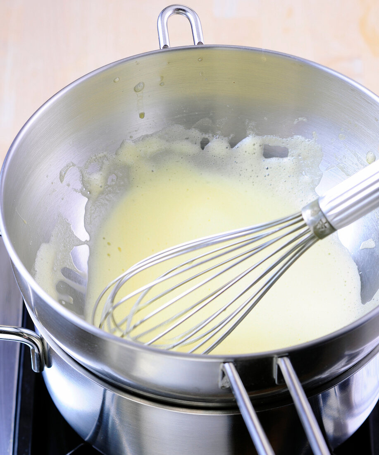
the metal loop handle at 189,17 camera range	24 inches
the whisk wire at 181,251 camera range	21 inches
